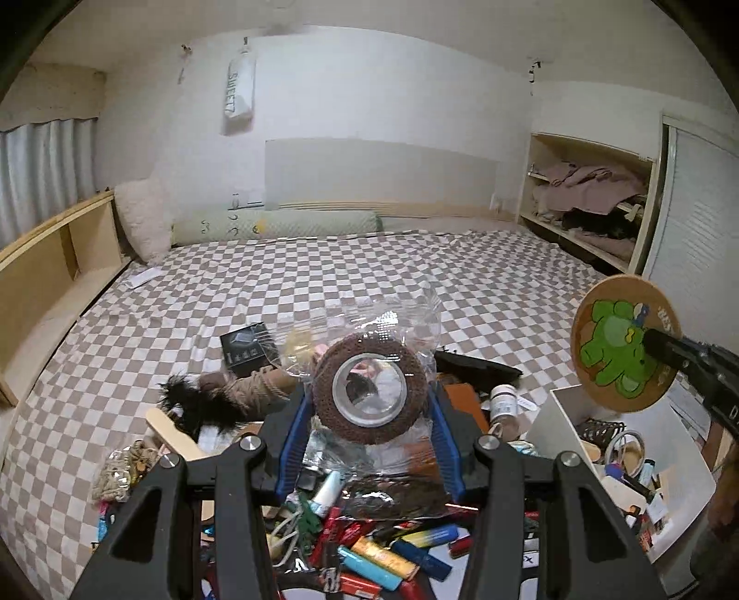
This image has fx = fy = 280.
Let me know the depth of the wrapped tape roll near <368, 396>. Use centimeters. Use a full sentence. The wrapped tape roll near <368, 396> lies at roughly 10.8 cm from the camera.
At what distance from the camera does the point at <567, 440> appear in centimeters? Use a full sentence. The camera sees the point at <567, 440> at a depth of 27.4 cm.
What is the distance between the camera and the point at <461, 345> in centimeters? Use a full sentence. From the lens, the point at <461, 345> is about 60.1 cm away.
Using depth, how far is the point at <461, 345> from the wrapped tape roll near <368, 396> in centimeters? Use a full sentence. As the crow flies, the point at <461, 345> to the wrapped tape roll near <368, 396> is 53.6 cm.
